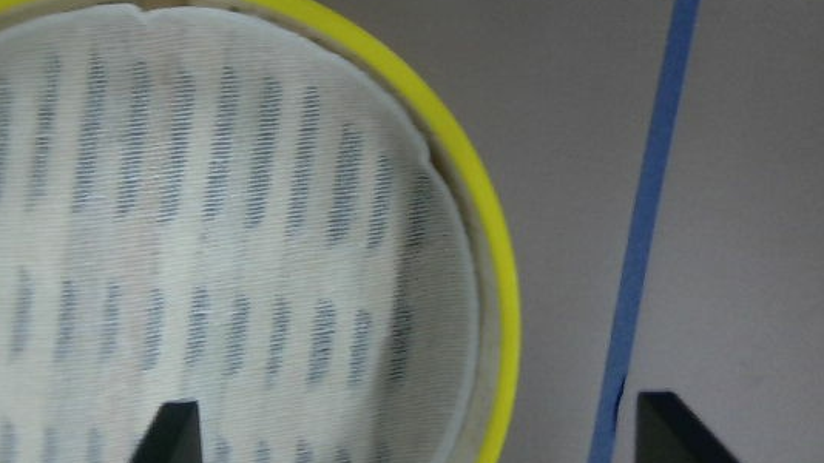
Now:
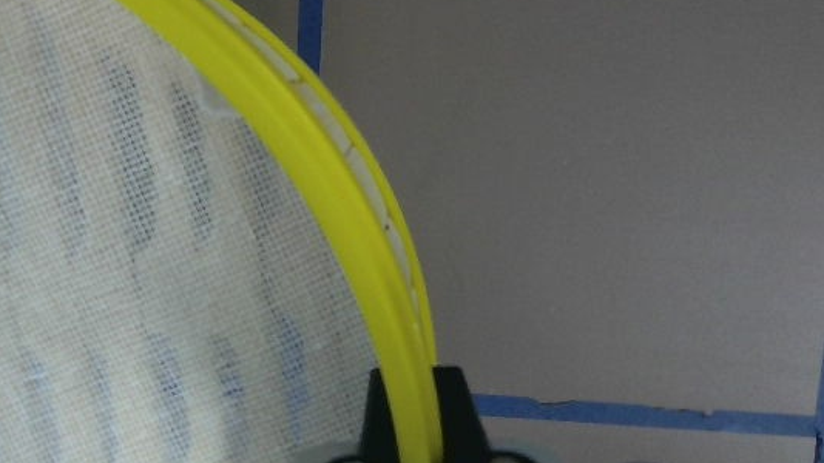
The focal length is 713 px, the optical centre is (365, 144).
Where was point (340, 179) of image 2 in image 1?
moved
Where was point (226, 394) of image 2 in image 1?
out of view
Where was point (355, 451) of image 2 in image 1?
on the gripper
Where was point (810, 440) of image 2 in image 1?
out of view
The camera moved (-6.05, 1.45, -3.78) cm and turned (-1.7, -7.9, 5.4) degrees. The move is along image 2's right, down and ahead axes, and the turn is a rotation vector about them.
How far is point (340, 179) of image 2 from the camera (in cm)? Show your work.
In image 1: it moved, so can't triangulate
Depth by eye ≈ 12.2 cm
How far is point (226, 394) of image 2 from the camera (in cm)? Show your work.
In image 1: out of view, so can't triangulate
Depth by eye ≈ 17.6 cm
